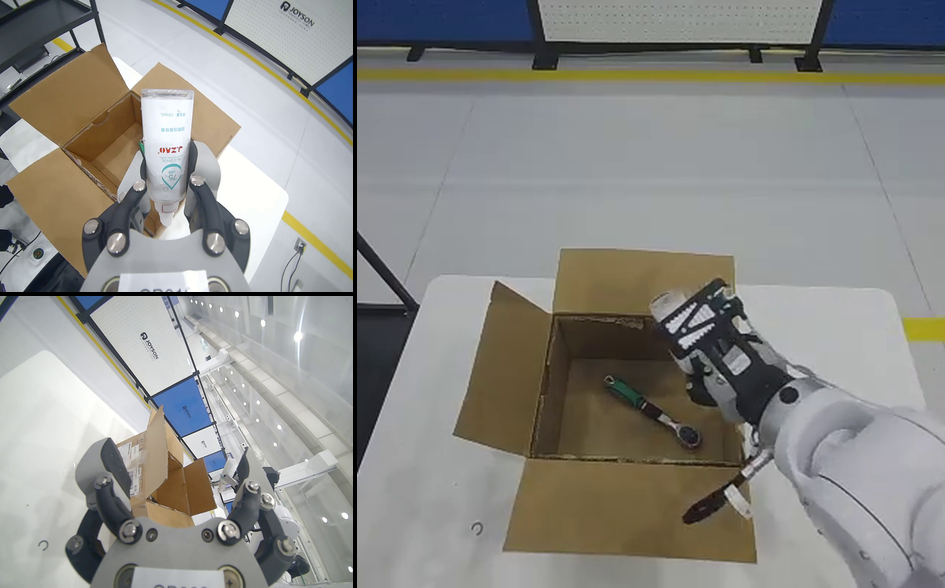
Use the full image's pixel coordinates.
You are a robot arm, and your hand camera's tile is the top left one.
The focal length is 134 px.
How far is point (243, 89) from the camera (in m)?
1.591
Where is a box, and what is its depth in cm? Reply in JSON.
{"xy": [82, 132], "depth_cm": 32.1}
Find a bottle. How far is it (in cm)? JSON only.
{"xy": [166, 138], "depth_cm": 9.7}
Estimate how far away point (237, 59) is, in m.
1.769
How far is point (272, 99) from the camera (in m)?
1.616
